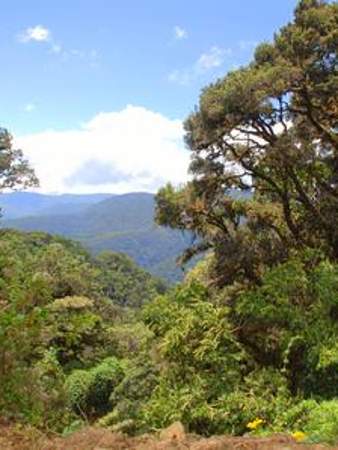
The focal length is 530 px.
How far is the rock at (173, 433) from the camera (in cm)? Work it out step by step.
Endpoints: (159, 433), (186, 433)
Real size: about 17.3 cm
Size in the image = 186 - 159 = 27 px
Depth = focal length * real size / size in the image = 530 * 17.3 / 27 = 339.6 cm
